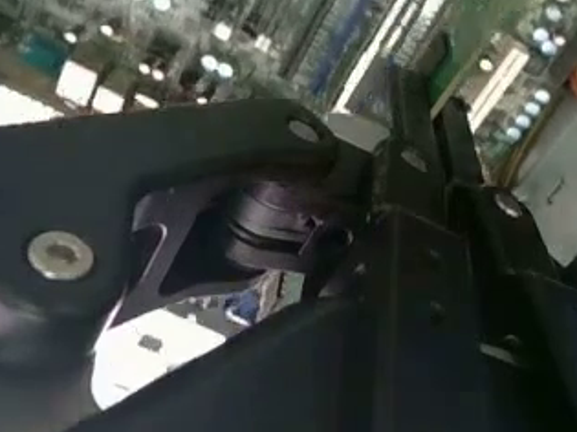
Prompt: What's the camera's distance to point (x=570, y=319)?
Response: Approximately 9.4 cm.

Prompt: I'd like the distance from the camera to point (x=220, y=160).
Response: Roughly 10.2 cm.

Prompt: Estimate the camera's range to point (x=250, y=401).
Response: It's 7.4 cm away.

